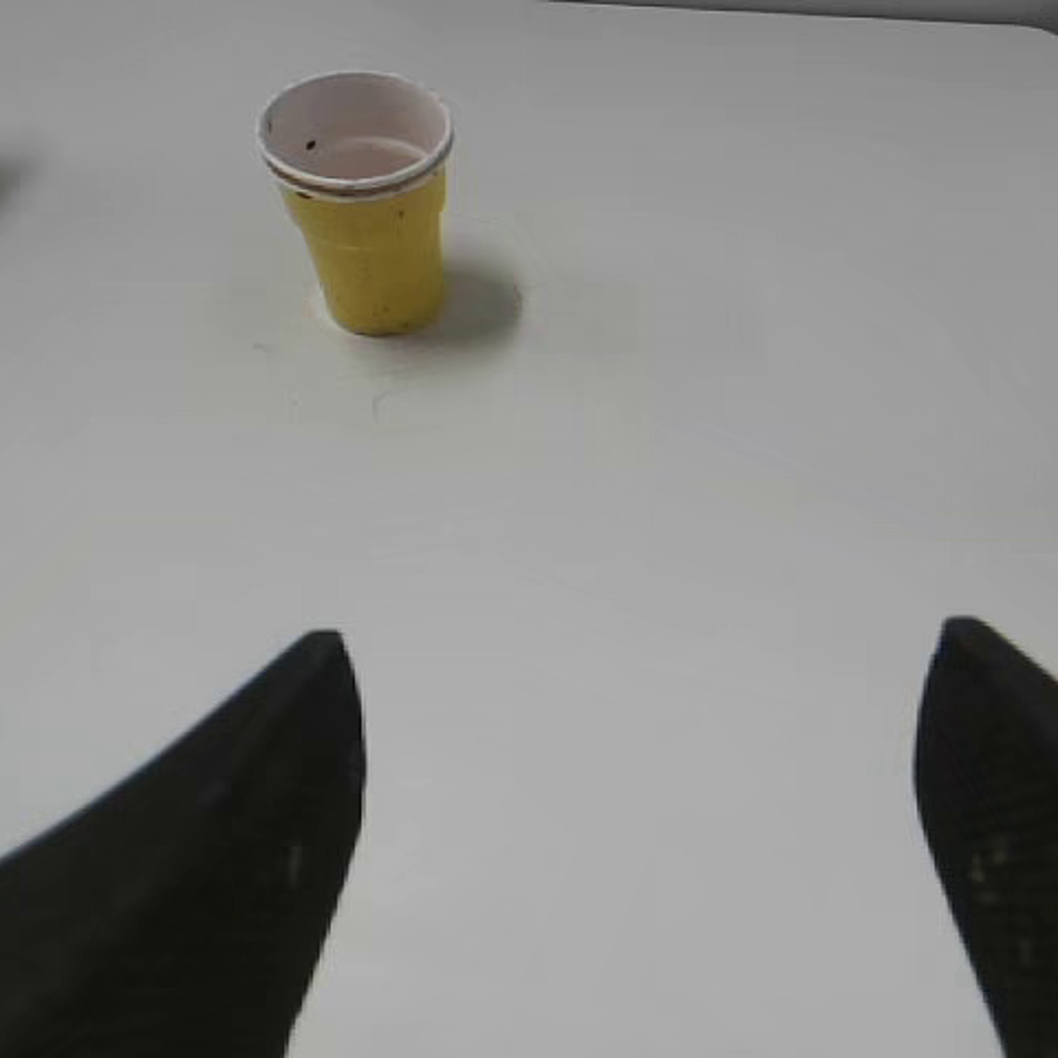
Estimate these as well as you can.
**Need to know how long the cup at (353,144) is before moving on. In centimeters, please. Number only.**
9.8

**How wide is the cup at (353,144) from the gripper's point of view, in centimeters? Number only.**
5.6

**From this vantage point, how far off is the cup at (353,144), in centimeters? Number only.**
43.1

